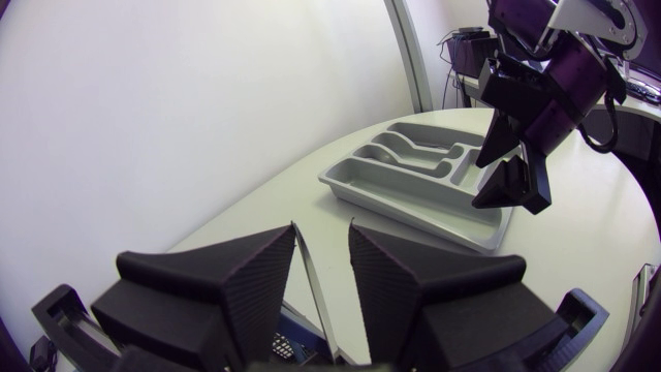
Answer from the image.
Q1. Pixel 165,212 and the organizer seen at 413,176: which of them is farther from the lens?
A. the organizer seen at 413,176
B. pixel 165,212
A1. B

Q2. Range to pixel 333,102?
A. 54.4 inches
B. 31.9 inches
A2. B

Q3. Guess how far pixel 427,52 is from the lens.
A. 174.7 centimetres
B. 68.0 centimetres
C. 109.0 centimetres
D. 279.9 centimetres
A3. C

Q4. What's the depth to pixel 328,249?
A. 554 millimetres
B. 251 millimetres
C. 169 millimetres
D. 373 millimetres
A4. D

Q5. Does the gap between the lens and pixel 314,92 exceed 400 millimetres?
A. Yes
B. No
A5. A

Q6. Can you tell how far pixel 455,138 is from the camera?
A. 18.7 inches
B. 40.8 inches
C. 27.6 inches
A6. A

